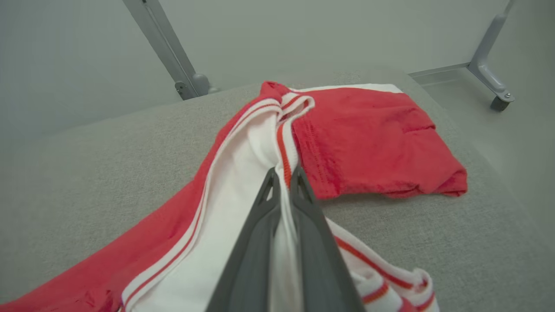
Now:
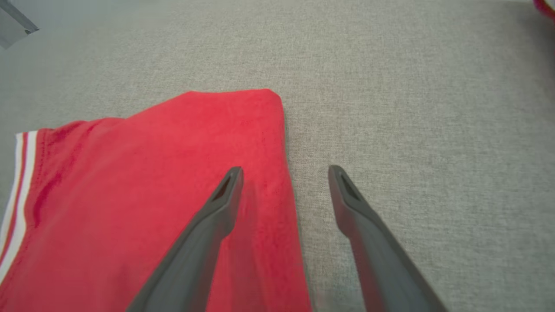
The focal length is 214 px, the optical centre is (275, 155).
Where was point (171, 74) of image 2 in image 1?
[44, 222]
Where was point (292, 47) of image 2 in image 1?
[135, 183]
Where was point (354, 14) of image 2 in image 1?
[183, 146]
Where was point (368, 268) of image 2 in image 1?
on the gripper
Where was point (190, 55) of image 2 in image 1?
[60, 202]
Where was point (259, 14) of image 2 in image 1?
[117, 154]
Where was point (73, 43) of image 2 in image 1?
out of view
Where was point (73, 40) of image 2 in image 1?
out of view
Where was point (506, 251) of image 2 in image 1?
out of view
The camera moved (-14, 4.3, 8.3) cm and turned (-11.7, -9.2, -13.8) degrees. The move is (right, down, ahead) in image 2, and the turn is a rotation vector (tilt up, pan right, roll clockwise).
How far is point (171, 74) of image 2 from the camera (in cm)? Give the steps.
Same point in image 1: (44, 222)
Lens distortion: too large to triangulate
Depth by eye ~ 21.1 cm
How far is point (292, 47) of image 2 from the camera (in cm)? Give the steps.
Same point in image 1: (135, 183)
Lens distortion: small
Corrected for the turn = (135, 183) rotated by (11.7, 9.2, 13.8) degrees = (181, 111)
Shift in x = 181 - 292 = -111 px
Pixels from centre = 181 - 275 = -94 px
Depth = (focal length * move right - pixels from centre * move ahead) / shift = (214 * (-14) - (-94) * 8.3) / (-111) = (-2996 - (-780.2)) / (-111) = -2215.8 / (-111) = 20.0 cm
